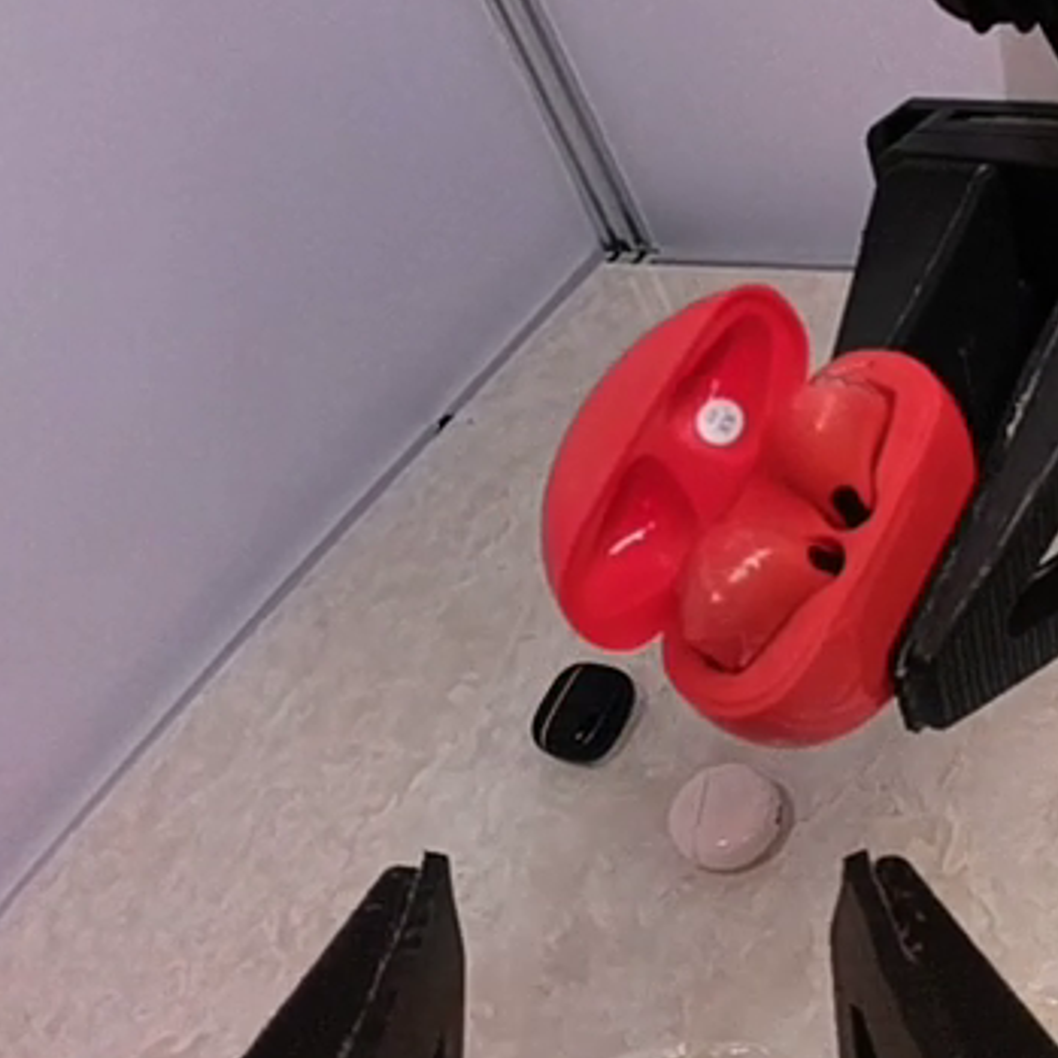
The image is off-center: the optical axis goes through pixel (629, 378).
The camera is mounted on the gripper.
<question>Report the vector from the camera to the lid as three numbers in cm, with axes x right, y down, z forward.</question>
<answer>(0.3, 0.9, 12.2)</answer>
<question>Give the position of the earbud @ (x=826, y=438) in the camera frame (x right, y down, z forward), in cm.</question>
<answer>(2.2, 0.7, 11.8)</answer>
